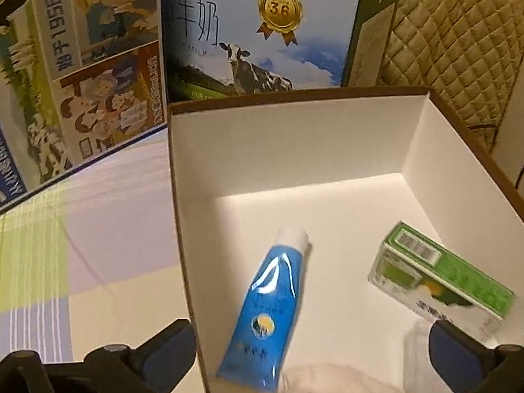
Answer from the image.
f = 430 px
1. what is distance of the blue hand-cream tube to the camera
about 31.2 centimeters
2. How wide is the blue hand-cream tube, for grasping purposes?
about 4.2 centimeters
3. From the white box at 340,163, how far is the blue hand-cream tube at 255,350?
about 20.7 centimeters
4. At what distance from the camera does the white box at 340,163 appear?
about 42.6 centimeters
